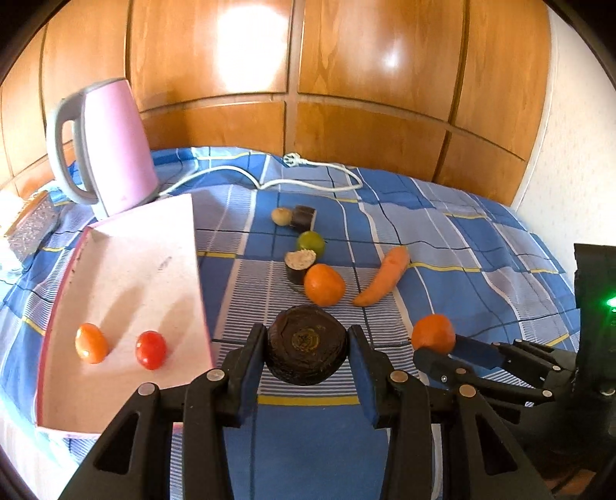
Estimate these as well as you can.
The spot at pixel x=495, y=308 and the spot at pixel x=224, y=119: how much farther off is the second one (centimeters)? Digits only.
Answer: 18.5
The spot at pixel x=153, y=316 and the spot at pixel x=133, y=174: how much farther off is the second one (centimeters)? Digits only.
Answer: 9.8
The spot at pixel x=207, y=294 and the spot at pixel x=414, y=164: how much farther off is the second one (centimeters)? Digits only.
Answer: 28.6
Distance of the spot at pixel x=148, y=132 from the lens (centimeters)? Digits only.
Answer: 39.2
